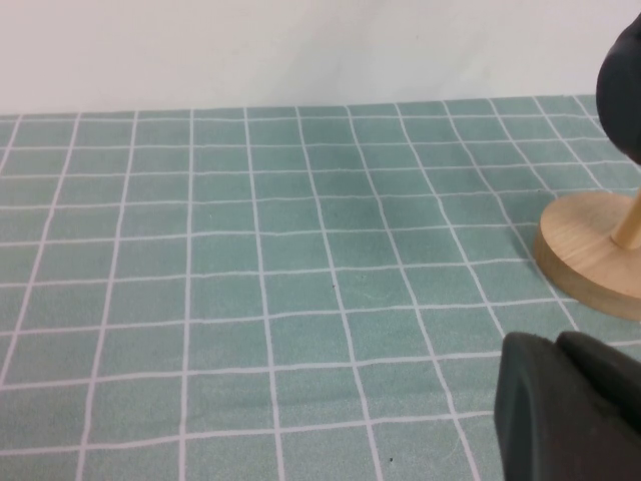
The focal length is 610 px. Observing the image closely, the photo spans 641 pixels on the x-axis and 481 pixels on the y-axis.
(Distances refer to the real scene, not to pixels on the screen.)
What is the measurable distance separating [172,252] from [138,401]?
13.3cm

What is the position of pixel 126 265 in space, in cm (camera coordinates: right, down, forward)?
(-14.4, 1.4, 44.8)

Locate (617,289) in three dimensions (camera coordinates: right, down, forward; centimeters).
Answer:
(19.7, 2.8, 41.0)

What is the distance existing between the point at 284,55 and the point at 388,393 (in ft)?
1.190

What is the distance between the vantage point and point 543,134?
604 mm

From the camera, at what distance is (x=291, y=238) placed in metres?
0.474

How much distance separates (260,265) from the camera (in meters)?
0.450

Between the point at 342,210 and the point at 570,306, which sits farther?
the point at 342,210

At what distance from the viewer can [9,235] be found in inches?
18.51

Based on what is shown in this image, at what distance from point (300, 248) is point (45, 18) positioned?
1.031ft

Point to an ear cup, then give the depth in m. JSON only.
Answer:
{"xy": [623, 61], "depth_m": 0.310}

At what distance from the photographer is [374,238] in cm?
47.7

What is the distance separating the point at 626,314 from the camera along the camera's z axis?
16.46 inches

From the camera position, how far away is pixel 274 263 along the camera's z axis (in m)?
0.453

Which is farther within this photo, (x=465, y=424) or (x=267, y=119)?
(x=267, y=119)

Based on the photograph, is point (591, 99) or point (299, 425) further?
point (591, 99)

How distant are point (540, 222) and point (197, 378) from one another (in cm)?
27.7

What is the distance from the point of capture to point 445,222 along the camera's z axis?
0.494 metres
